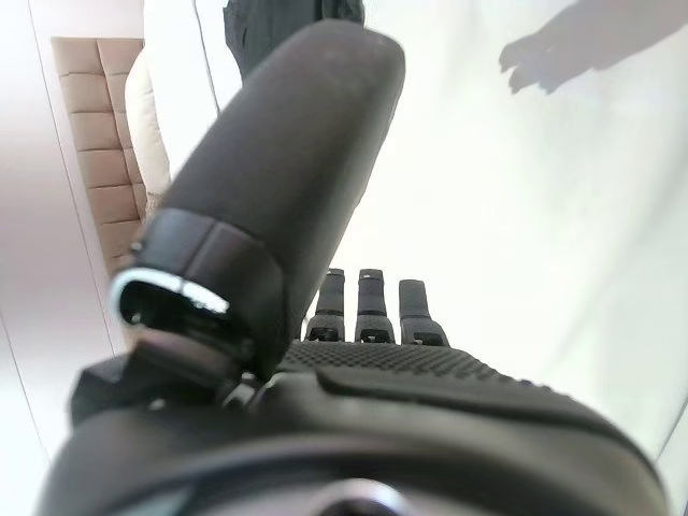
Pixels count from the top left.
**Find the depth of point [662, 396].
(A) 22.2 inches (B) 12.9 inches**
B

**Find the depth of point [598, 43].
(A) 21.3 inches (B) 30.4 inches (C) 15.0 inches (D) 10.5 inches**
D

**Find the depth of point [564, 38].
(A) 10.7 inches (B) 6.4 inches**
A

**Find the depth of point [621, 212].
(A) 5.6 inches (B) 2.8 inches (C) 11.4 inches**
C

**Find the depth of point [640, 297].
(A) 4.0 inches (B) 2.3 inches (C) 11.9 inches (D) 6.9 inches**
C

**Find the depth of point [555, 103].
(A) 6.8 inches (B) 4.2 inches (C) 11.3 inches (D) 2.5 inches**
C

